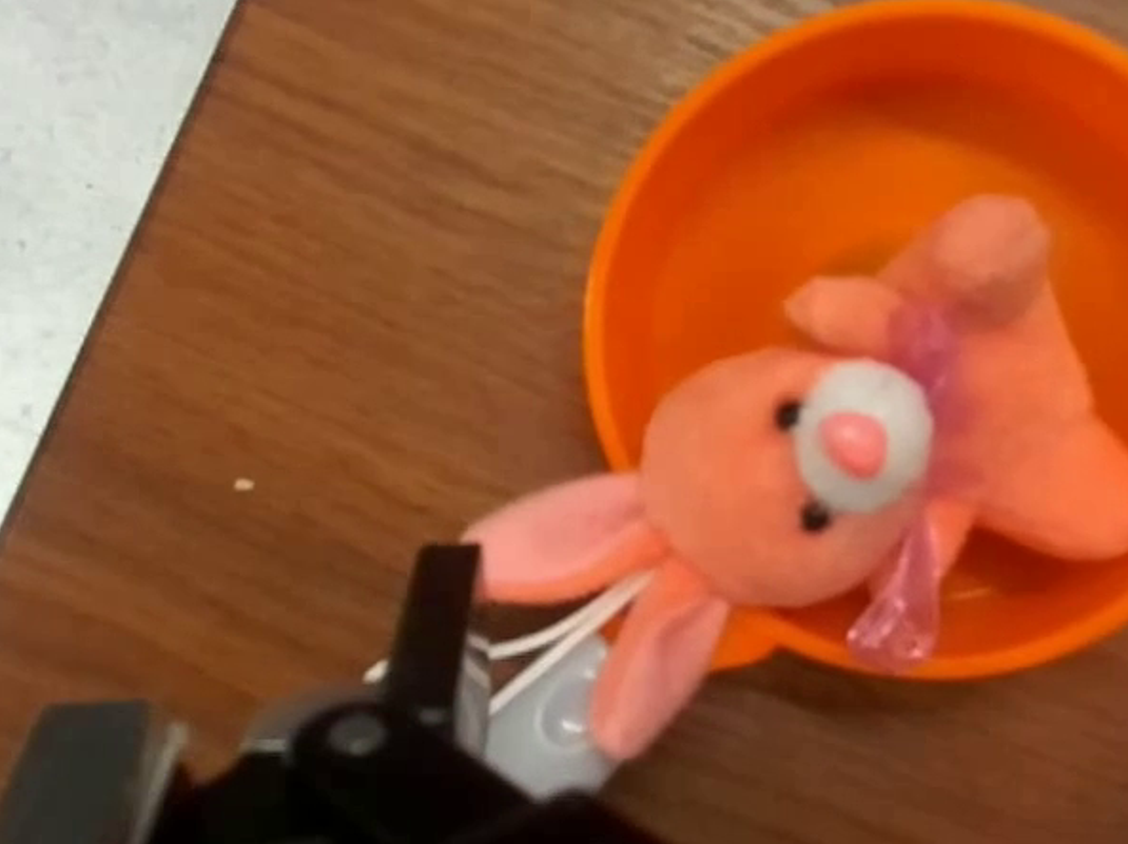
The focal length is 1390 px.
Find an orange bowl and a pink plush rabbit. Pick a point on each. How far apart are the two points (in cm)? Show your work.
Orange bowl: pixel (912, 103), depth: about 20.2 cm
Pink plush rabbit: pixel (818, 479), depth: about 16.6 cm
Difference in the image plane: about 5.7 cm
Depth difference = 20.2 - 16.6 = 3.6 cm
Distance = sqrt(difference in the image plane^2 + depth difference^2) = sqrt(5.7^2 + 3.6^2) = 6.7 cm
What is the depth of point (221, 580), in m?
0.220
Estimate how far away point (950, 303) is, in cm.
16.8
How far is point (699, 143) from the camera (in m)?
0.194
